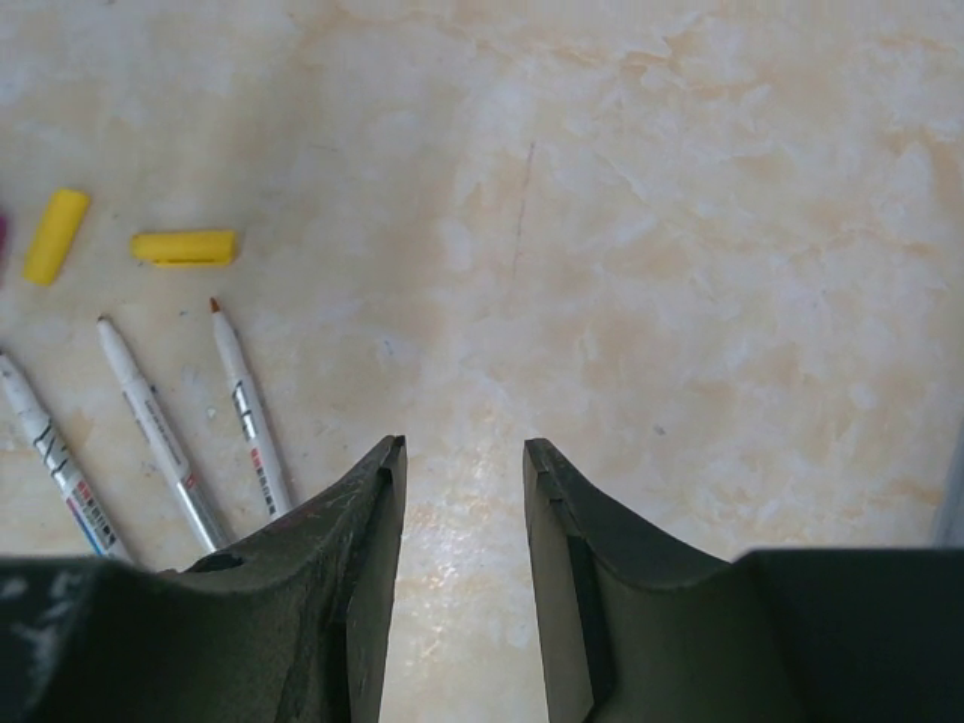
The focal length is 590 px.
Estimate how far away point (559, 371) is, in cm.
28.5
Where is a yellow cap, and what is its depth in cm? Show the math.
Position in the image: (68, 204)
Edge pixels: (33, 282), (75, 190)
Apparent size = √((75 − 33)² + (282 − 190)²) = 101 px
Actual size ≈ 4.2 cm
Distance = focal length × actual size / apparent size = 590 × 4.2 / 101 = 24.5 cm
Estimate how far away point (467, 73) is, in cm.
27.5
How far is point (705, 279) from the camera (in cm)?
29.6
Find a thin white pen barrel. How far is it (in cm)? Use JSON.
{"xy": [249, 410], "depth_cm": 25.5}
